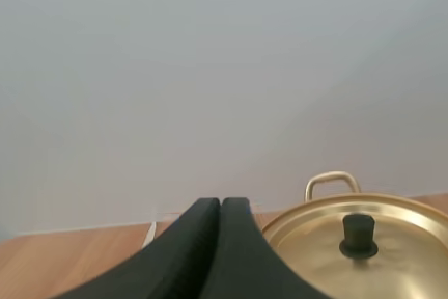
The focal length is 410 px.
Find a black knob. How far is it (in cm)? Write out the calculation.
Pixel: (358, 245)
Endpoints: (354, 213), (360, 258)
Apparent size = sqrt((360 - 354)^2 + (258 - 213)^2) = 45 px
Physical size ≈ 3.2 cm
Depth = focal length * physical size / apparent size = 410 * 3.2 / 45 = 29.2 cm
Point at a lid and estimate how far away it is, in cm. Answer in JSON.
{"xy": [390, 255], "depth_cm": 29.0}
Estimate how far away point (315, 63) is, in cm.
46.3
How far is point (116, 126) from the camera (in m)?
0.484
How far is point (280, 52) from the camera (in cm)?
45.8
